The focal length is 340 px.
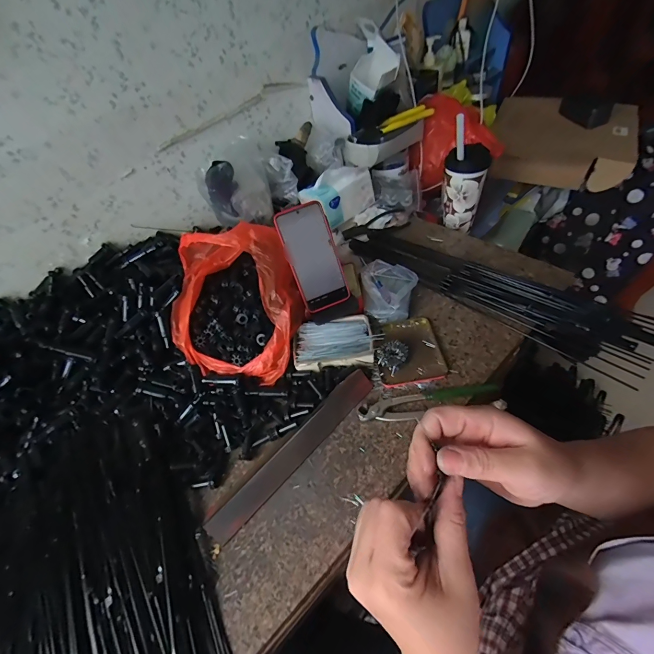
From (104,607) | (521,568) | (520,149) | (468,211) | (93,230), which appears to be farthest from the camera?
(520,149)

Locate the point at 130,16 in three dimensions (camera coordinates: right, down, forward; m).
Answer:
(-0.309, -0.488, 0.531)

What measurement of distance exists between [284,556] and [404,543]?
27.2cm

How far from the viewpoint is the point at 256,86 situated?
71.5 centimetres

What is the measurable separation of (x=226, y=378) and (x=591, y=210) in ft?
4.00

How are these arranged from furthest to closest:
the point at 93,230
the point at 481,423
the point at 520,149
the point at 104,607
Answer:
1. the point at 520,149
2. the point at 93,230
3. the point at 104,607
4. the point at 481,423

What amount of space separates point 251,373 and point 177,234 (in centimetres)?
40.2

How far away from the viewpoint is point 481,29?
0.95m

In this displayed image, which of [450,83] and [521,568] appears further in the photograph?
[450,83]

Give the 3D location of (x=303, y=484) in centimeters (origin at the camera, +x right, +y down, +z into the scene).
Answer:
(-3.1, 20.8, 44.6)

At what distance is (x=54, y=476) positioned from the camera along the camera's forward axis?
45.1cm

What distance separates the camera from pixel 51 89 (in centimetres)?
51.3

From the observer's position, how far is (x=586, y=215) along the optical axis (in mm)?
1082

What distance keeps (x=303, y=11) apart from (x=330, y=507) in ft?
3.05

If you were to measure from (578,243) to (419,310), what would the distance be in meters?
0.90

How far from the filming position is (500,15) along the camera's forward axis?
36.49 inches

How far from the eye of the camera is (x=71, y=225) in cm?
61.3

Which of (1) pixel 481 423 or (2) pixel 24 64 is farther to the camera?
(2) pixel 24 64

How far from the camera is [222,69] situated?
0.65 metres

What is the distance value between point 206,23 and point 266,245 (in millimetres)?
426

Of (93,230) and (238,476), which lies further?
(93,230)

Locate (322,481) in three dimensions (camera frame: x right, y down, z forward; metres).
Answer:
(-0.005, 0.203, 0.443)

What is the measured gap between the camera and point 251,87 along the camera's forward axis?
0.71 meters
